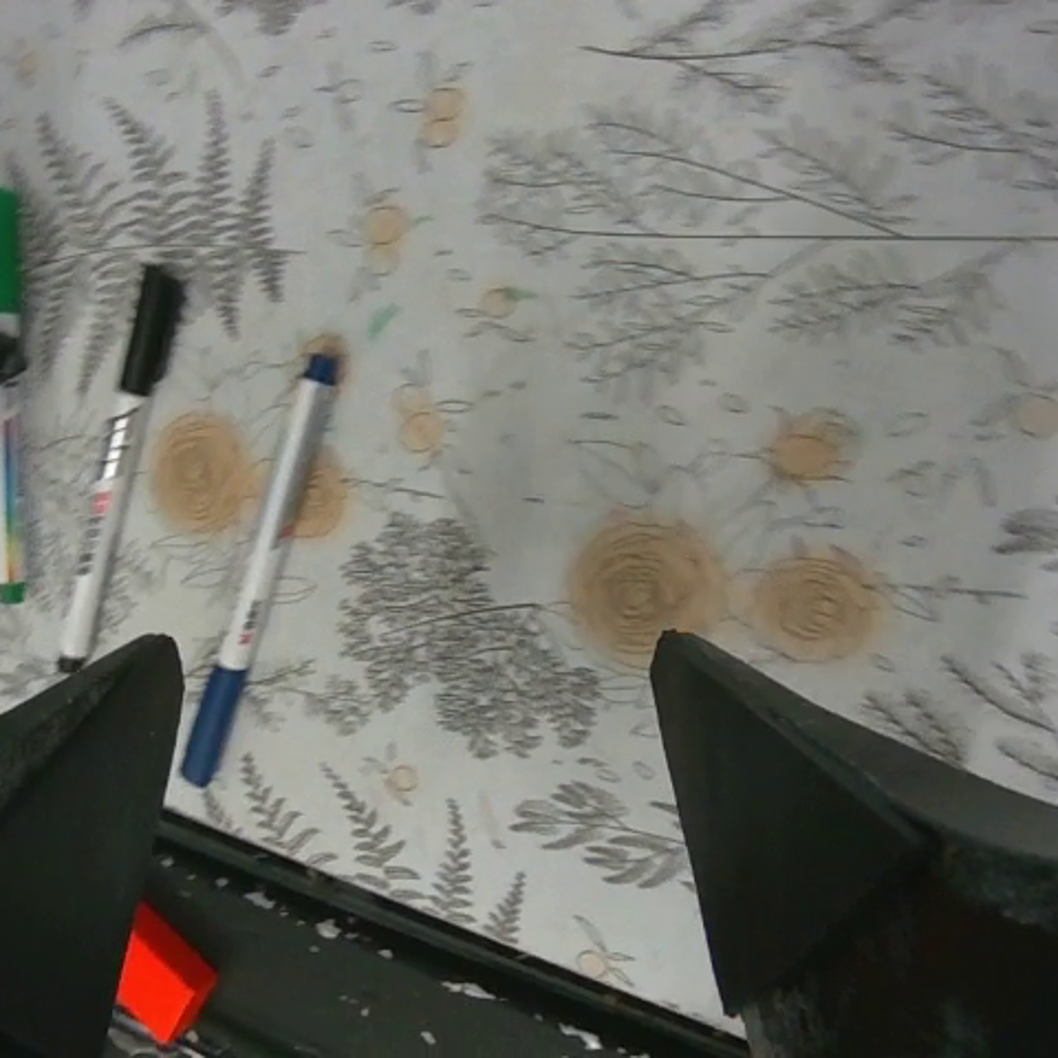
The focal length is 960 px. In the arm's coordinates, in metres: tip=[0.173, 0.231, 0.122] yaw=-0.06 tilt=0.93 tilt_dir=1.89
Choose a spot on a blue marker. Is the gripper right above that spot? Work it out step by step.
Blue marker: pixel (208, 739)
Spot straight below the gripper: (616, 592)
Error right in the picture ≈ -0.128 m
Error up in the picture ≈ -0.051 m
Picture right, in the arm's axes = (cos(yaw), sin(yaw)) = (cos(-0.06), sin(-0.06)) = (0.998, -0.060)
Picture up, in the arm's axes = (-sin(yaw), cos(yaw)) = (0.060, 0.998)
Move = error right × picture right + error up × picture up = -0.128 × (0.998, -0.060) + (-0.051) × (0.060, 0.998) = (-0.131, -0.043) m
New position = tip + move = (0.173, 0.231) + (-0.131, -0.043) = (0.042, 0.188) m
Distance to move = √((-0.131)² + (-0.043)²) = 0.138 m
Lined up (within 0.02 m)? 0.138 ≥ 0.02, so no
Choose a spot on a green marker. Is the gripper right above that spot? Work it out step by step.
Green marker: pixel (1, 199)
Spot straight below the gripper: (616, 592)
Error right in the picture ≈ -0.214 m
Error up in the picture ≈ 0.130 m
Picture right, in the arm's axes = (cos(yaw), sin(yaw)) = (cos(-0.06), sin(-0.06)) = (0.998, -0.060)
Picture up, in the arm's axes = (-sin(yaw), cos(yaw)) = (0.060, 0.998)
Move = error right × picture right + error up × picture up = -0.214 × (0.998, -0.060) + 0.130 × (0.060, 0.998) = (-0.206, 0.143) m
New position = tip + move = (0.173, 0.231) + (-0.206, 0.143) = (-0.033, 0.374) m
Distance to move = √((-0.206)² + 0.143²) = 0.251 m
Lined up (within 0.02 m)? 0.251 ≥ 0.02, so no
